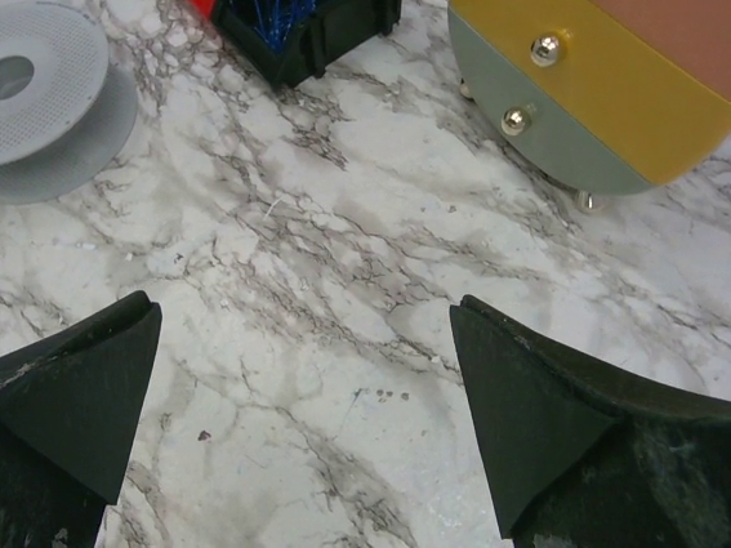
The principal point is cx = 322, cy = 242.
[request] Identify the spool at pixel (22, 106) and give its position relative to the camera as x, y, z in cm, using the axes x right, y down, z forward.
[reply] [-26.9, -12.2, 44.8]
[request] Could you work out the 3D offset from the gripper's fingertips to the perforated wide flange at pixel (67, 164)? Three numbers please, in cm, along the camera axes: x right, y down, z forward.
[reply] [-24.5, -9.6, 34.6]
